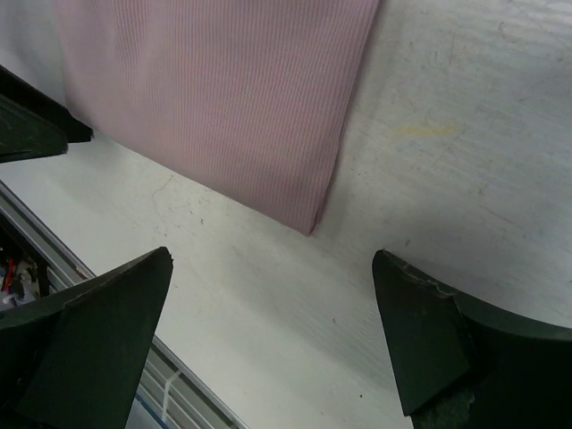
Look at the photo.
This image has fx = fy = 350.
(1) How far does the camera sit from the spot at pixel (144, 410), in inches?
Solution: 14.1 inches.
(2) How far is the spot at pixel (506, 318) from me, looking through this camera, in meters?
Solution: 0.078 meters.
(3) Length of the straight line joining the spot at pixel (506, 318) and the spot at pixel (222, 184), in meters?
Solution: 0.147 meters.
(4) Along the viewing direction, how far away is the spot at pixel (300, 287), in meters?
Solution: 0.182 meters.
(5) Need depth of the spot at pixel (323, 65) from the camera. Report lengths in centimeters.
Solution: 13.9 centimeters.
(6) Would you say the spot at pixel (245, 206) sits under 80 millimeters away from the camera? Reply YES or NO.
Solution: NO.
